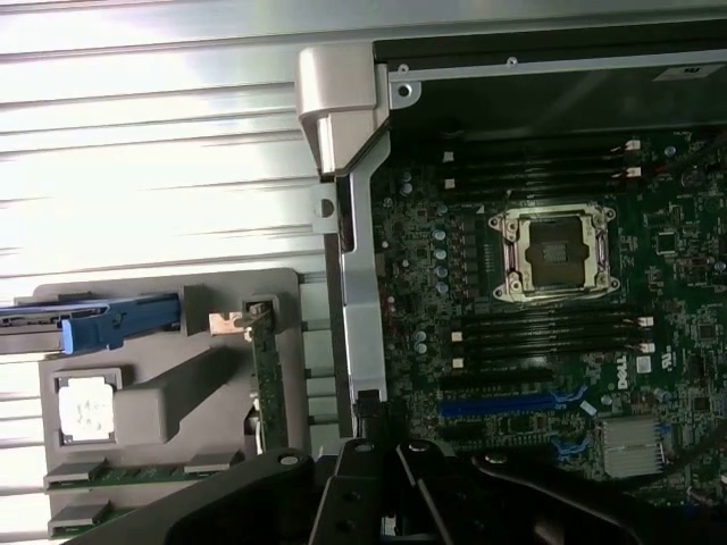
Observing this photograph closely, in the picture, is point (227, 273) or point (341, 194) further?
point (227, 273)

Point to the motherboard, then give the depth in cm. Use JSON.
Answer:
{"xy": [545, 341], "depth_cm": 35.5}

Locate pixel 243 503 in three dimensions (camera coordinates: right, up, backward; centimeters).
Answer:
(-2.3, -4.4, -8.7)

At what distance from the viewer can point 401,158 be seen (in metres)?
0.352

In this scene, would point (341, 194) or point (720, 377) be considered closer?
point (341, 194)

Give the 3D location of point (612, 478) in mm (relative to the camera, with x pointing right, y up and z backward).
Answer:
(204, -163, -360)

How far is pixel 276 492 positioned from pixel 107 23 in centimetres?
42.1

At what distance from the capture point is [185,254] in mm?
371

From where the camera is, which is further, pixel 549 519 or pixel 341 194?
pixel 341 194

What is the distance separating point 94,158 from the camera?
368mm

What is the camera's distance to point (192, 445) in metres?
0.364

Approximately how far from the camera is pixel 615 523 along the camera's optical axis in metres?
0.077

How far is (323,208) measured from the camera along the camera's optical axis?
0.730ft

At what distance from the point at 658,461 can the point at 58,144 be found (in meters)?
0.554

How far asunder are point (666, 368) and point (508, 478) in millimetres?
342

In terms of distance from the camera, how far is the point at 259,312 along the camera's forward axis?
1.038 feet

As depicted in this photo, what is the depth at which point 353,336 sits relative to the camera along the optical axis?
20.3 centimetres

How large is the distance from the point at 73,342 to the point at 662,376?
16.19 inches

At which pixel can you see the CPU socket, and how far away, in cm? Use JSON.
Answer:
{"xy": [558, 252], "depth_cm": 35.2}
